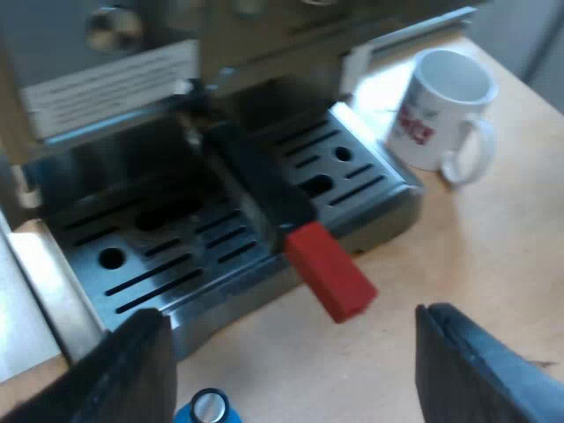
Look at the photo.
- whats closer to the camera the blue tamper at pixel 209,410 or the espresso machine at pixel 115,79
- The espresso machine
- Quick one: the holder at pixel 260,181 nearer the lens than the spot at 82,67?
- No
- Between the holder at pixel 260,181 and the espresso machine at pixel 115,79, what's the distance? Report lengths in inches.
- 3.2 inches
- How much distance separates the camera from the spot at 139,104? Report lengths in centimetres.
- 22.5 centimetres
